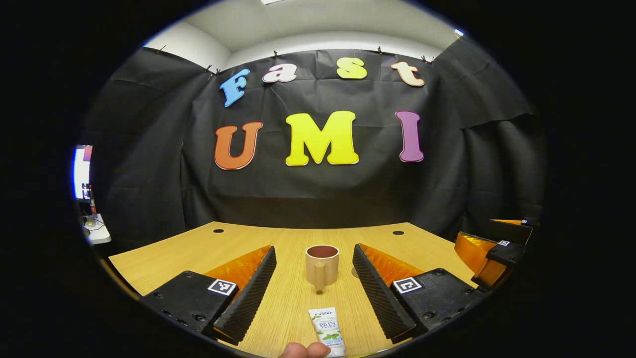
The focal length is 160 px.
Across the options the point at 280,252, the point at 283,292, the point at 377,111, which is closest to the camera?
the point at 283,292

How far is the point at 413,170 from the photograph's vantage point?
67.6cm

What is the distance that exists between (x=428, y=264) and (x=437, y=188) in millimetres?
466

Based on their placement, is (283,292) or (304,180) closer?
(283,292)

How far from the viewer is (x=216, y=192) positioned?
0.736 metres

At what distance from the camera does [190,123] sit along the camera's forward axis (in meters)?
0.687

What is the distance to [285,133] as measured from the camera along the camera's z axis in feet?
2.418

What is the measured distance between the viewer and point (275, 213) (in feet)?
2.449

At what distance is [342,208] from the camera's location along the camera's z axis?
29.22 inches

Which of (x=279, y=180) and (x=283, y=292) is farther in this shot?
(x=279, y=180)

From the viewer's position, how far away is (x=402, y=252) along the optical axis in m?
0.423

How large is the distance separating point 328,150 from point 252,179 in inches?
15.84

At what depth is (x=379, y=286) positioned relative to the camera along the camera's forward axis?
70 mm

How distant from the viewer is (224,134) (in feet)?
2.412

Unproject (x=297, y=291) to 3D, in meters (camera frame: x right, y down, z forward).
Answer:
(-0.043, 0.281, 0.280)

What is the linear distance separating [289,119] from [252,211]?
55.5 centimetres

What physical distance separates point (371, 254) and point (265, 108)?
2.854 ft

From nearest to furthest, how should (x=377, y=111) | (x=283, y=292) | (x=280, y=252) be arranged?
(x=283, y=292)
(x=280, y=252)
(x=377, y=111)

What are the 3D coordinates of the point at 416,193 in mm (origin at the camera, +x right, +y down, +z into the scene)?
(496, 62, 675)

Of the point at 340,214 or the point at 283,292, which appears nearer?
the point at 283,292

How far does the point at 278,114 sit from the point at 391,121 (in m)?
0.582

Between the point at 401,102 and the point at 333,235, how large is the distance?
0.875m

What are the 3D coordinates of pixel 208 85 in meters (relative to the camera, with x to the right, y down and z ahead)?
(-0.747, -0.760, 0.701)
